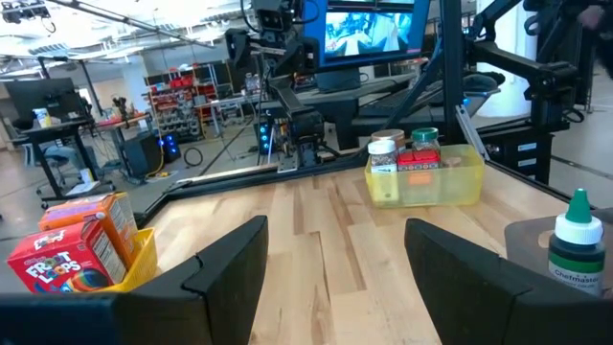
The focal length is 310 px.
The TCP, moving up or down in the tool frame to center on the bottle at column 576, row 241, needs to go 5.4 centimeters down.
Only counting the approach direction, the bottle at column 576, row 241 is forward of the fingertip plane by 7.8 centimeters.
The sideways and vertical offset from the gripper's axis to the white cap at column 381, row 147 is 10.1 centimeters to the right and 6.8 centimeters down.
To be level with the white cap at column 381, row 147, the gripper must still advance 37.3 centimeters.
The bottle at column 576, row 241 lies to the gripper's right.
